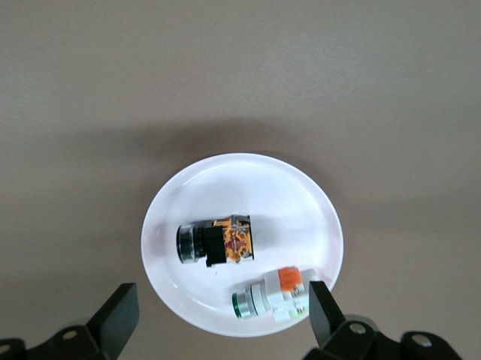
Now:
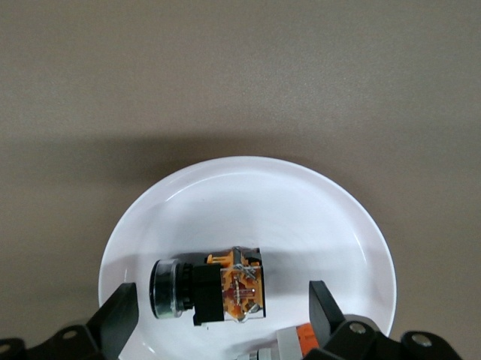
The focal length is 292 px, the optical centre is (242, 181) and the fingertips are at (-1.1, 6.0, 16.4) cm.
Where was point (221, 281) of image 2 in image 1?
[223, 236]
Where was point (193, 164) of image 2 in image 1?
[202, 159]
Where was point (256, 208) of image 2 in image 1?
[246, 187]
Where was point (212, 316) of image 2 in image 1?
[218, 259]
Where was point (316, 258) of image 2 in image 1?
[290, 221]
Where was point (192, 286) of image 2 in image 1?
[204, 240]
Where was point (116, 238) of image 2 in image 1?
[150, 212]
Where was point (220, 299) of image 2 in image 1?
[223, 248]
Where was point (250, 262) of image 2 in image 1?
[242, 224]
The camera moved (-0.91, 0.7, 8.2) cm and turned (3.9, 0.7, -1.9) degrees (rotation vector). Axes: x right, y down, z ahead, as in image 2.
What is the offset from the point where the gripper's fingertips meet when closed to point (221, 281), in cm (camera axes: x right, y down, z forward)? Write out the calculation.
In image 1: (223, 236)
Lens distortion: small
With the camera's turn undone = (223, 236) rotated by (-3.9, -0.7, 1.9) degrees = (217, 256)
Disparity in y = 256 - 281 = -25 px
Pixels from centre = 256 - 181 = 75 px
Depth = (focal length * move down - pixels from centre * move ahead) / disparity = (292 * 0.7 - 75 * 8.2) / (-25) = (204.4 - 615) / (-25) = -410.6 / (-25) = 16.4 cm
Right of the camera = (x - centre x) * depth / focal length = (221 - 242) * 16.4 / 292 = -1.2 cm
Down from the camera = (y - centre y) * depth / focal length = (281 - 181) * 16.4 / 292 = 5.6 cm
Offset = (right, down, depth) - fingertips = (-1.2, 5.6, 16.4) - (-1.1, 6.0, 16.4) = (-0.1, -0.4, 0.0) cm
Between the fingers? yes
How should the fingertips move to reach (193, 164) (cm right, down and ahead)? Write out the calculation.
In image 1: (202, 159)
Lens distortion: small
With the camera's turn undone = (202, 159) rotated by (-3.9, -0.7, 1.9) degrees = (199, 178)
Disparity in y = 178 - 164 = 14 px
Pixels from centre = 178 - 181 = -3 px
Depth = (focal length * move down - pixels from centre * move ahead) / disparity = (292 * 0.7 - (-3) * 8.2) / 14 = (204.4 - (-24.6)) / 14 = 229 / 14 = 16.4 cm
Right of the camera = (x - centre x) * depth / focal length = (193 - 242) * 16.4 / 292 = -2.8 cm
Down from the camera = (y - centre y) * depth / focal length = (164 - 181) * 16.4 / 292 = -1.0 cm
Offset = (right, down, depth) - fingertips = (-2.8, -1.0, 16.4) - (-1.1, 6.0, 16.4) = (-1.7, -7.0, 0.0) cm
Between the fingers? no
